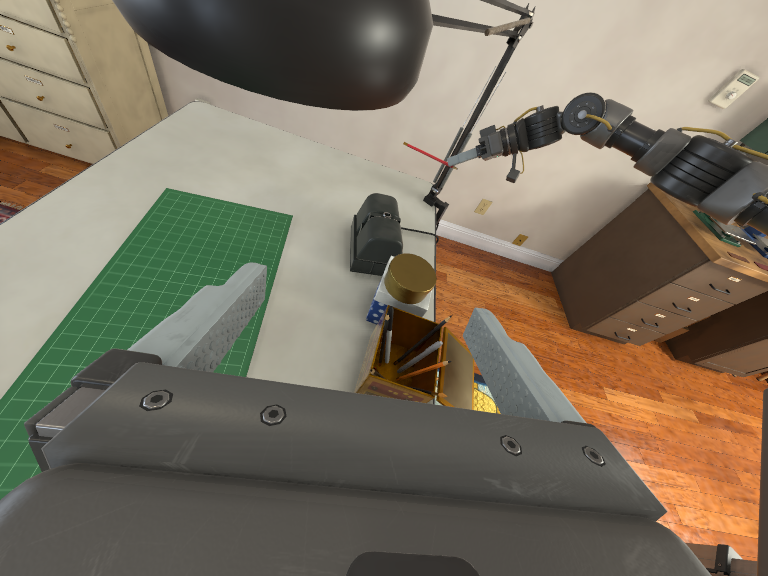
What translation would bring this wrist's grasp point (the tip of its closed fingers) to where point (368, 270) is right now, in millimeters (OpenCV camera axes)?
(-32, -52, 552)

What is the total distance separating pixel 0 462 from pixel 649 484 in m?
2.37

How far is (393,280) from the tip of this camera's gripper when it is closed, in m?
0.36

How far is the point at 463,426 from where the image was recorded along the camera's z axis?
6.3 centimetres

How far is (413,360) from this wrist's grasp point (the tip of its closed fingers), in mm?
412

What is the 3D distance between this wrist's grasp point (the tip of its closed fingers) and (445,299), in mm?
1766

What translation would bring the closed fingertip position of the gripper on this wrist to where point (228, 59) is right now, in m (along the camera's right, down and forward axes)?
(-0.084, -0.140, 0.010)

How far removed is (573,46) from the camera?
132.1 centimetres

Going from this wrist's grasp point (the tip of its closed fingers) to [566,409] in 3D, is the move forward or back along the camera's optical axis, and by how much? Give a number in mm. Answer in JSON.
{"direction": "back", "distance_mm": 57}

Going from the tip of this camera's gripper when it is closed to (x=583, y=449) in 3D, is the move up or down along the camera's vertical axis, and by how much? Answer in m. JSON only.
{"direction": "down", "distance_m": 0.029}

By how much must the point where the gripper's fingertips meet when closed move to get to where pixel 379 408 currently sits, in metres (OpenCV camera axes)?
(0.005, 0.018, -0.091)

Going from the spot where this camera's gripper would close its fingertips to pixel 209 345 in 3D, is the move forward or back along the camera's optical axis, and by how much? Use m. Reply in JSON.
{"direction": "back", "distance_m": 0.060}

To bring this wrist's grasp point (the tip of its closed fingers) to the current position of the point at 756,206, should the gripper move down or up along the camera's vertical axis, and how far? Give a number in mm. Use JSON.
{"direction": "up", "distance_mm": 138}

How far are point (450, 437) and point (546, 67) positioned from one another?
1910 mm

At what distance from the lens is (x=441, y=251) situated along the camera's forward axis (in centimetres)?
214.9

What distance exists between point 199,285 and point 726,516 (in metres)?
2.72

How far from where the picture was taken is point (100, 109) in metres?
1.36

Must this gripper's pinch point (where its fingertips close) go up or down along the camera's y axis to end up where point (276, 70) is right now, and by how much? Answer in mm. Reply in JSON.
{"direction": "up", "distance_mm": 137}

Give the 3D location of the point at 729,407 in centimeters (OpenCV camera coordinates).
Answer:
(251.5, 87.0, 205.3)

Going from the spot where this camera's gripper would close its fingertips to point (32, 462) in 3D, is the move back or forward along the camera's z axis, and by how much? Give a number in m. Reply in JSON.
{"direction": "forward", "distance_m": 0.210}
